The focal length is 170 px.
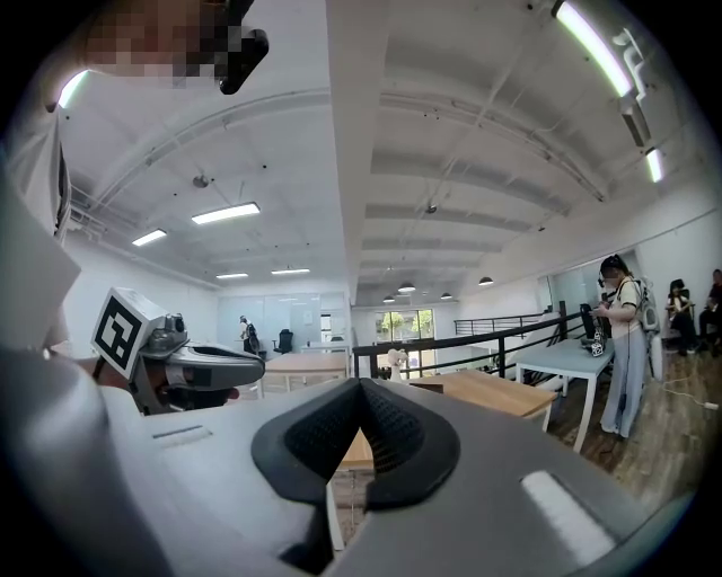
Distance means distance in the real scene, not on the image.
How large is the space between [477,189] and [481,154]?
3.492ft

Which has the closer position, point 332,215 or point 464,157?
point 464,157

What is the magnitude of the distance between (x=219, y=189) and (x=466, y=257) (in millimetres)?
8107

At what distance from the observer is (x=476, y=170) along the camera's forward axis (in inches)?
93.73

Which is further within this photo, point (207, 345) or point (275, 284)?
point (275, 284)

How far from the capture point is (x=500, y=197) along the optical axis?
306.4 centimetres

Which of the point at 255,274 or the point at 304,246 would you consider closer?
the point at 304,246

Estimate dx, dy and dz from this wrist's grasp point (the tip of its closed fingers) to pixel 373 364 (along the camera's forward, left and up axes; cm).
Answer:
(130.1, -11.2, -58.8)

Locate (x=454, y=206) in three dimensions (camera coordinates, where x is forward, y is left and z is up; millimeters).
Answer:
(3666, -2274, 2074)

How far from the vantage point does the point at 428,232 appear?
481.4cm

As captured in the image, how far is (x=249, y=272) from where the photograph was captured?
5.988 metres

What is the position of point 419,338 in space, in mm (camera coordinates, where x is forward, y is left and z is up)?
(7030, -2475, -2078)

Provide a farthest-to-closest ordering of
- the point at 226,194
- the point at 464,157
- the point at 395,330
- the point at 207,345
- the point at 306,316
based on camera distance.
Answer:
the point at 395,330 → the point at 306,316 → the point at 226,194 → the point at 464,157 → the point at 207,345

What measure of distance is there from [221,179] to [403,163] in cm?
321.4

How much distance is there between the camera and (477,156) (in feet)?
6.778

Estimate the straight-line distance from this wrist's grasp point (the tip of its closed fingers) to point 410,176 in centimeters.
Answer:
327.9

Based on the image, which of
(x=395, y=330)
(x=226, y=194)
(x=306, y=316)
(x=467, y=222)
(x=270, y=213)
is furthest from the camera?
(x=395, y=330)

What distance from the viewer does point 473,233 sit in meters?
4.762

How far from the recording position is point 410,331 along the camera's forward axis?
7.078 m

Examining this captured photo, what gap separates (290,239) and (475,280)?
24.457 ft

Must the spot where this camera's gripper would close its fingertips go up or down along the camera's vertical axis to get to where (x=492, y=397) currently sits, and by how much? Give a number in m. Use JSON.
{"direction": "down", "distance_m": 0.536}

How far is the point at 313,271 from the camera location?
20.820ft

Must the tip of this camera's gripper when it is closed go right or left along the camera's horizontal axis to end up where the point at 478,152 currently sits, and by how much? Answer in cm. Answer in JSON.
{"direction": "right", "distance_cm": 190.6}

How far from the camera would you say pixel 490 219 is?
157.69 inches

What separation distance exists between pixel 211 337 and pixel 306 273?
4545 millimetres

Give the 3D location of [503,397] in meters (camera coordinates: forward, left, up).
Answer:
(0.676, -0.771, -0.580)

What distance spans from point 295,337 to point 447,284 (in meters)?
7.028
